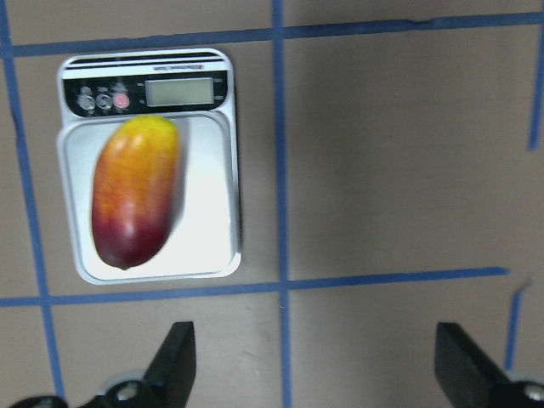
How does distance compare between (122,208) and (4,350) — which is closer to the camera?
(122,208)

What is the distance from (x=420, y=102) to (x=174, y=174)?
22.2 centimetres

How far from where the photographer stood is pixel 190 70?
0.331 m

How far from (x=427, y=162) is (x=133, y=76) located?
0.874ft

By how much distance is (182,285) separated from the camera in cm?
38.3

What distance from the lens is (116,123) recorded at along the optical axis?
338 mm

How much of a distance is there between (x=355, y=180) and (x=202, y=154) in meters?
0.139

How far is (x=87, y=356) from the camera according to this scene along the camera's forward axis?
0.399m

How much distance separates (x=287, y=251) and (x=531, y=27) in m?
0.290

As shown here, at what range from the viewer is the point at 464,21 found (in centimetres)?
33.9

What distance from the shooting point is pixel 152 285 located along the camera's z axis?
382 millimetres

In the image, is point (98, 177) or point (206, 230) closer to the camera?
point (98, 177)

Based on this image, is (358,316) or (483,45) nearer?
(483,45)

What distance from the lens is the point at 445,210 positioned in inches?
14.66

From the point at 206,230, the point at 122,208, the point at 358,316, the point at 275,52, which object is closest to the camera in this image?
the point at 122,208

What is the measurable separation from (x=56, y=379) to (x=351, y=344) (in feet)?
0.993

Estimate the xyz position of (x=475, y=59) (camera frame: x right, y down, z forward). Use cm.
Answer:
(17.0, -12.4, 34.3)

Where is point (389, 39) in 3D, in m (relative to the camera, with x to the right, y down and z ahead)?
(0.094, -0.139, 0.338)

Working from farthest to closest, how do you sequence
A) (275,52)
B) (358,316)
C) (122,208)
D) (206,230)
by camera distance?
(358,316), (206,230), (275,52), (122,208)

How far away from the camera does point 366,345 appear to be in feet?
1.319

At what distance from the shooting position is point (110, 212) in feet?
1.009

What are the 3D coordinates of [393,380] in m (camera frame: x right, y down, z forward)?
(0.119, 0.185, 0.412)

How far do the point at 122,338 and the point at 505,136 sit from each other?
16.16 inches
